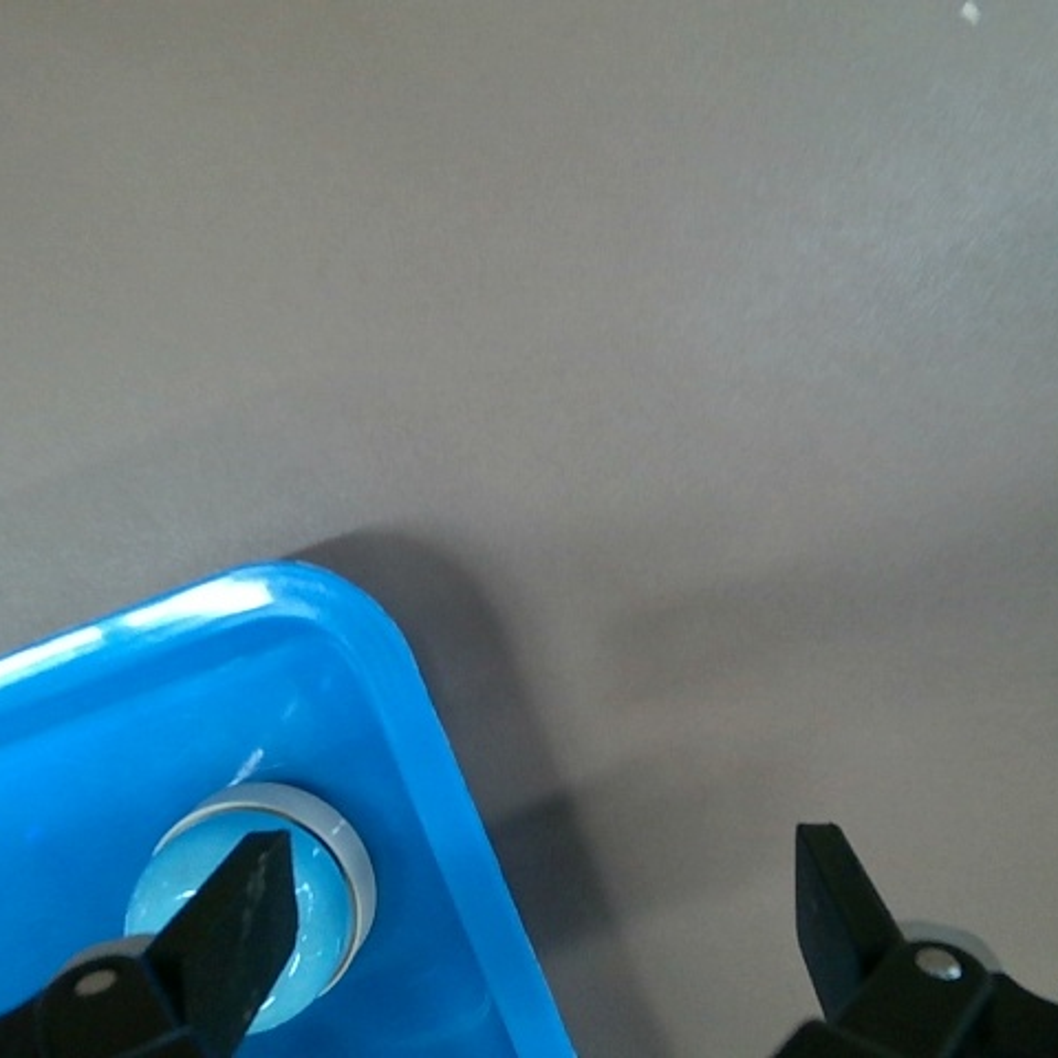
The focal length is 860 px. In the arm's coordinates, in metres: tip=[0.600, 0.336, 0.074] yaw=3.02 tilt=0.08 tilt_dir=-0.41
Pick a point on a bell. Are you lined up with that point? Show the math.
Bell: pixel (331, 873)
Spot straight below the gripper: (580, 718)
Error right in the image ≈ -0.066 m
Error up in the image ≈ -0.036 m
Image right, in the arm's axes = (cos(yaw), sin(yaw)) = (cos(3.02), sin(3.02)) = (-0.993, 0.121)
Image up, in the arm's axes = (-sin(yaw), cos(yaw)) = (-0.121, -0.993)
Move = error right · image right + error up · image up = -0.066 · (-0.993, 0.121) + (-0.036) · (-0.121, -0.993) = (0.070, 0.028) m
Goal = tip + move = (0.600, 0.336) + (0.070, 0.028) = (0.670, 0.364) m
Distance to move = √(0.070² + 0.028²) = 0.075 m
Lined up (within 0.02 m)? 0.075 ≥ 0.02, so no
